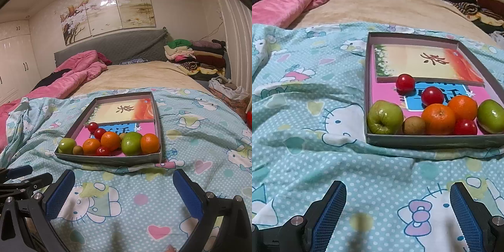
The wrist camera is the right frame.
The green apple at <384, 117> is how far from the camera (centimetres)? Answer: 17.7 cm.
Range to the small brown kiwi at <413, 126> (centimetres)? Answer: 19.5 cm.
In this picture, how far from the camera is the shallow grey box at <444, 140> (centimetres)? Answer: 18.7 cm.
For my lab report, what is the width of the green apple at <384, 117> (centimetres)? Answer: 3.8 cm.
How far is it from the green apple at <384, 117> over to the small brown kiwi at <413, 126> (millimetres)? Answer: 36 mm.
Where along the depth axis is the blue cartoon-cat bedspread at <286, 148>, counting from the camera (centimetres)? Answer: 17.6 cm.
